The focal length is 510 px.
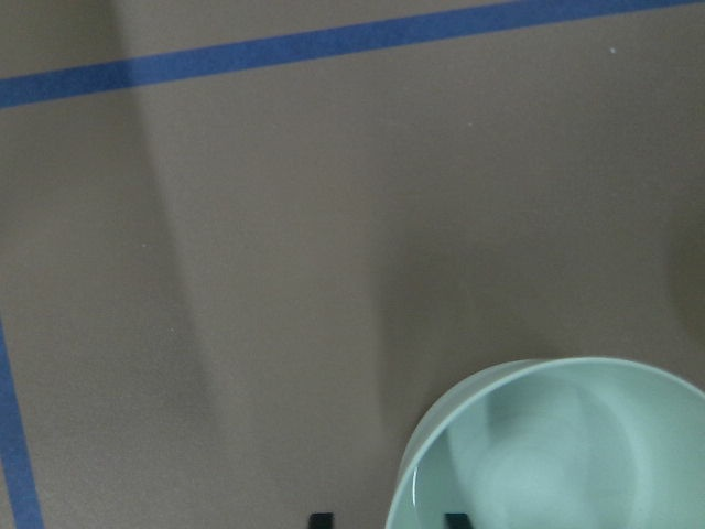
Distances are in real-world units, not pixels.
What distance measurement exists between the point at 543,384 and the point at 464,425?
3.3 cm

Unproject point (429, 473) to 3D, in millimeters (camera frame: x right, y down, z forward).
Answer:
(28, 75, 187)

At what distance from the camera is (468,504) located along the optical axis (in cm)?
18.9

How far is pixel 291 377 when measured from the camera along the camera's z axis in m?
0.18

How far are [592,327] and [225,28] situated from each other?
0.557 ft

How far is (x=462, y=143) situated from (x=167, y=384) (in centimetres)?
13.5

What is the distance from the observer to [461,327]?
0.19 meters

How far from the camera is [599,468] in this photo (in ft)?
0.63

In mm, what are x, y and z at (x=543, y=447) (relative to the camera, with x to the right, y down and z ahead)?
(70, 67, 189)

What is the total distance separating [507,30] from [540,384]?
5.05 inches

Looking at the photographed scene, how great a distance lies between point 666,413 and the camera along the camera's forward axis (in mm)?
188

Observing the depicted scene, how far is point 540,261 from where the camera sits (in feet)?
0.61

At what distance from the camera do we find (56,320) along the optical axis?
0.585ft

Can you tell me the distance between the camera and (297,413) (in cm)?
18.4

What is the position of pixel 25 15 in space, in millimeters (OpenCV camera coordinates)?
(-112, -86, 174)

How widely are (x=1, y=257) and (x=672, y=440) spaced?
9.80 inches

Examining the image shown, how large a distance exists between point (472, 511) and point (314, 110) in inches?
6.18

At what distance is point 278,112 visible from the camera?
7.07 inches
